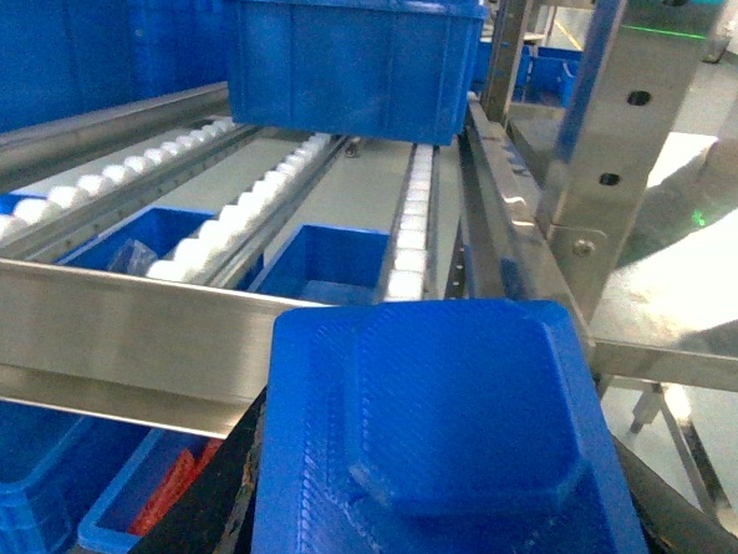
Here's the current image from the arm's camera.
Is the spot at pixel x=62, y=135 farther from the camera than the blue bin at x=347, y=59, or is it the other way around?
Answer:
I'd go with the blue bin at x=347, y=59.
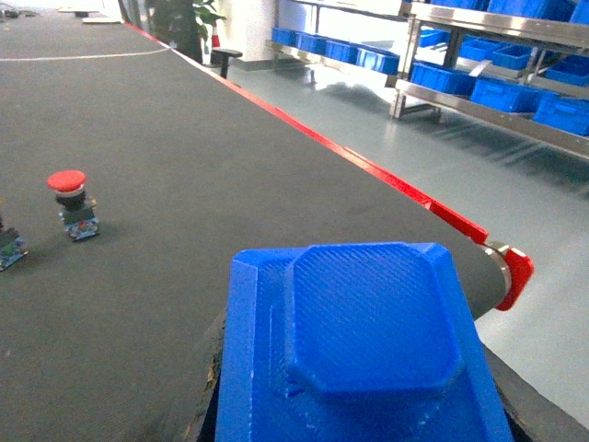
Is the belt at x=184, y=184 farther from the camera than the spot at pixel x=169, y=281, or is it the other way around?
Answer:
I'd go with the belt at x=184, y=184.
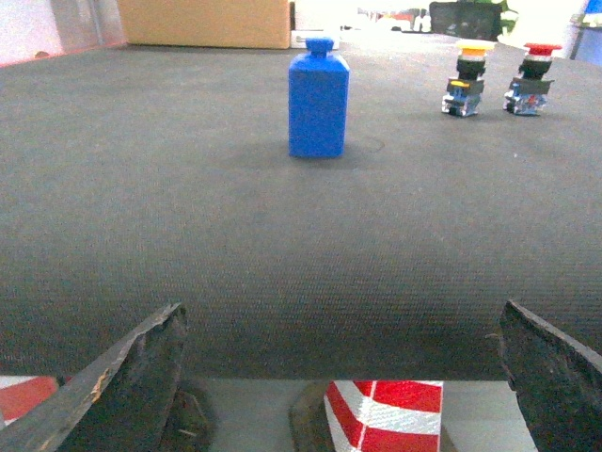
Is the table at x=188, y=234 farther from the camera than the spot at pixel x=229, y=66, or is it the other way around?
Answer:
I'd go with the spot at pixel x=229, y=66.
